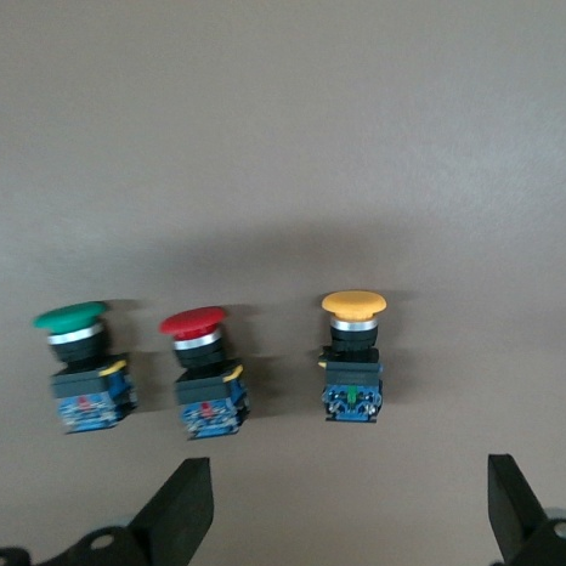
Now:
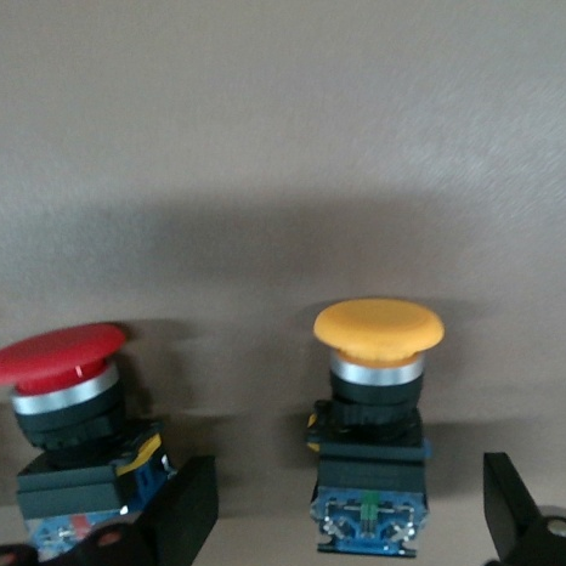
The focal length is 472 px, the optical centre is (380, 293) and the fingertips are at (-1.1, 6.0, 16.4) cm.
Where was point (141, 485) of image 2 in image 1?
[232, 390]
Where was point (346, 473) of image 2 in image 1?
[339, 377]
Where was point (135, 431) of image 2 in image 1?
[229, 363]
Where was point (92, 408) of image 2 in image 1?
[210, 348]
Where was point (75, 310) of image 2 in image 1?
[194, 299]
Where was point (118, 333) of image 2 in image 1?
[220, 311]
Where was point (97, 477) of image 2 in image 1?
[215, 382]
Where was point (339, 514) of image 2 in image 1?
[336, 399]
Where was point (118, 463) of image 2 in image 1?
[224, 375]
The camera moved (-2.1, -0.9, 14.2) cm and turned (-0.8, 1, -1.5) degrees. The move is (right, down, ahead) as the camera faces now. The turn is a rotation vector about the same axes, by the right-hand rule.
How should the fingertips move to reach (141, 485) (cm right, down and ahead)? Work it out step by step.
In image 1: (232, 390)
Lens distortion: small
Without the rotation = (232, 390) rotated by (0.8, -1, 1.5) degrees = (221, 380)
Parallax in y = 380 - 485 = -105 px
Pixels from centre = 380 - 293 = 87 px
Depth = (focal length · move down - pixels from centre · move ahead) / parallax = (472 · (-0.9) - 87 · 14.2) / (-105) = (-424.8 - 1235.4) / (-105) = -1660.2 / (-105) = 15.8 cm
Right of the camera = (x - centre x) · depth / focal length = (141 - 380) · 15.8 / 472 = -8.0 cm
Down from the camera = (y - centre y) · depth / focal length = (485 - 293) · 15.8 / 472 = 6.4 cm
From the fingertips = (right, down, depth) - fingertips = (-8.0, 6.4, 15.8) - (-1.1, 6.0, 16.4) = (-6.9, 0.4, -0.6) cm
Between the fingers? no
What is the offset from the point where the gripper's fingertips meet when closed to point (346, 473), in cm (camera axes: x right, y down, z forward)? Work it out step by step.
In image 1: (339, 377)
Lens distortion: small
Without the rotation = (339, 377) rotated by (0.8, -1, 1.5) degrees = (329, 369)
Parallax in y = 369 - 473 = -104 px
Pixels from centre = 369 - 293 = 76 px
Depth = (focal length · move down - pixels from centre · move ahead) / parallax = (472 · (-0.9) - 76 · 14.2) / (-104) = (-424.8 - 1079.2) / (-104) = -1504 / (-104) = 14.5 cm
Right of the camera = (x - centre x) · depth / focal length = (346 - 380) · 14.5 / 472 = -1.0 cm
Down from the camera = (y - centre y) · depth / focal length = (473 - 293) · 14.5 / 472 = 5.5 cm
From the fingertips = (right, down, depth) - fingertips = (-1.0, 5.5, 14.5) - (-1.1, 6.0, 16.4) = (0.1, -0.5, -1.9) cm
Between the fingers? yes
